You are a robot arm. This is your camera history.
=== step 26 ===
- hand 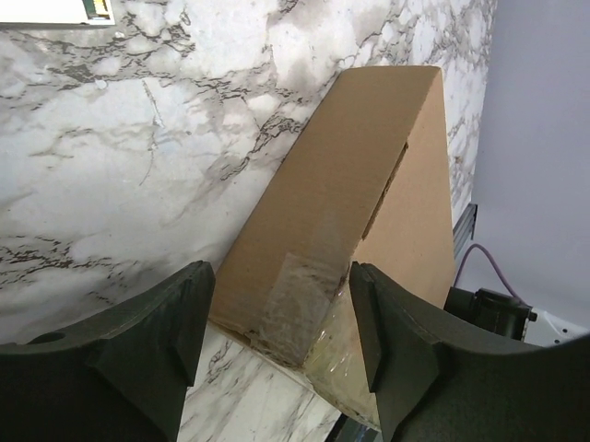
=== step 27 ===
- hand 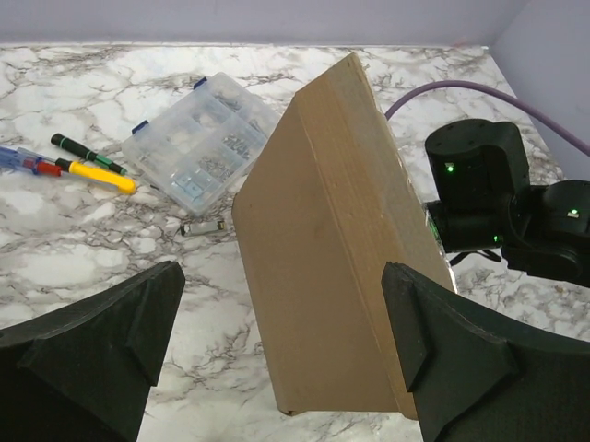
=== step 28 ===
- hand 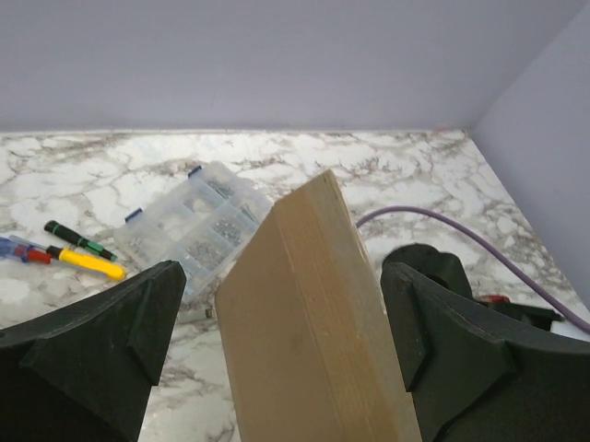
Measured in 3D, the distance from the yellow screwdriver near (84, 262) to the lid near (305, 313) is 33.8 cm.
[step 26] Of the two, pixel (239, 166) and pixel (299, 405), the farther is pixel (299, 405).
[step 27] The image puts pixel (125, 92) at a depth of 54.1 cm.
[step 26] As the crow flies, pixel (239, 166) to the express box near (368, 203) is 6.5 cm.
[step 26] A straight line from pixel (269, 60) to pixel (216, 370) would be 16.4 cm long.
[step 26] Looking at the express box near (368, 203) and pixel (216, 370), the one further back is pixel (216, 370).
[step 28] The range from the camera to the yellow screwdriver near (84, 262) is 46.1 cm.
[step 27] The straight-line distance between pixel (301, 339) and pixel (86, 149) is 37.8 cm.
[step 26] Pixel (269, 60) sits 17.9 cm from the camera.
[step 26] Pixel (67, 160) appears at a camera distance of 11.3 cm.
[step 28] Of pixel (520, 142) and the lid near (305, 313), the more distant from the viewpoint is pixel (520, 142).
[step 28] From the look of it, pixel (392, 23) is 59.1 cm from the camera.
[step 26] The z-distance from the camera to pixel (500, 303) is 53.8 cm.
